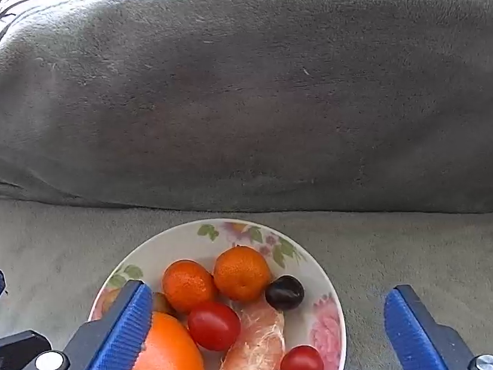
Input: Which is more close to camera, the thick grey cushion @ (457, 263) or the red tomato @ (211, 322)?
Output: The red tomato.
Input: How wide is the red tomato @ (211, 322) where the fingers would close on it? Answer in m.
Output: 0.033 m.
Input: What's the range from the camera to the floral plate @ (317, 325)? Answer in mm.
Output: 222 mm.
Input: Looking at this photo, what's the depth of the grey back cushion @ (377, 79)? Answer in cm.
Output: 18.8 cm.
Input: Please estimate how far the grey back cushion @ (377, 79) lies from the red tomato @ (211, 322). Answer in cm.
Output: 17.2 cm.
